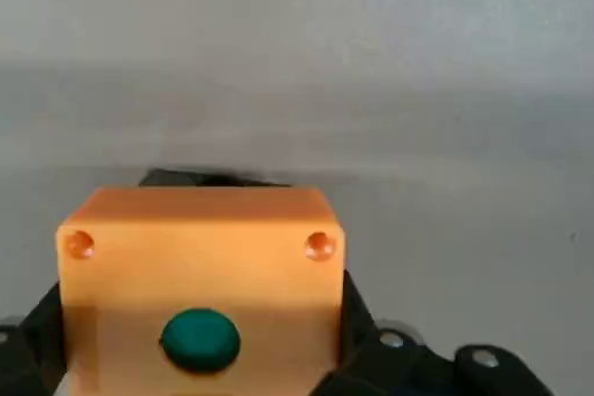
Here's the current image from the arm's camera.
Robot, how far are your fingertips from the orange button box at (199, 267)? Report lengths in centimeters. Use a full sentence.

Distance from the claw tips to the orange button box at (199, 267) is estimated at 4.3 cm.

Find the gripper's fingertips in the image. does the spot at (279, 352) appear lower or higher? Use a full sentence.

In the image, the spot at (279, 352) appears lower than the gripper's fingertips.

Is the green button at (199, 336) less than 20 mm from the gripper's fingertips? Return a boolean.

False

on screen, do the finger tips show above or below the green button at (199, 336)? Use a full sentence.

The finger tips appear above the green button at (199, 336) in the image.

